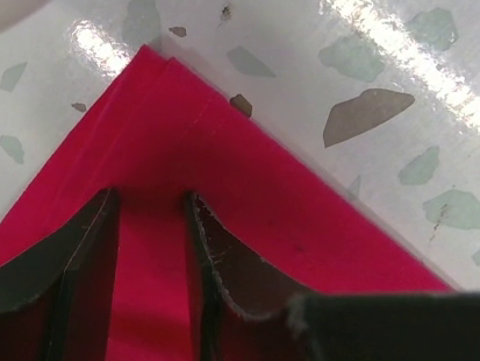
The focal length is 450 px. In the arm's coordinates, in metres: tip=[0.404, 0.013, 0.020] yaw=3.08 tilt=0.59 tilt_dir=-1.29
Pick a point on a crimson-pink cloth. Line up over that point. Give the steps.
Crimson-pink cloth: at (160, 135)
Where the gripper would land: (152, 195)
Gap right in the image ≈ 0.004 m
Gap up in the image ≈ 0.021 m
Image right, in the arm's axes = (cos(yaw), sin(yaw)) = (cos(3.08), sin(3.08)) = (-0.998, 0.062)
Image up, in the arm's axes = (-sin(yaw), cos(yaw)) = (-0.062, -0.998)
Move = gap right × image right + gap up × image up = 0.004 × (-0.998, 0.062) + 0.021 × (-0.062, -0.998) = (-0.005, -0.021) m
New position = tip + move = (0.404, 0.013) + (-0.005, -0.021) = (0.399, -0.008) m
Distance to move = √((-0.005)² + (-0.021)²) = 0.022 m
Lined up already (within 0.02 m)? 0.022 ≥ 0.02, so no
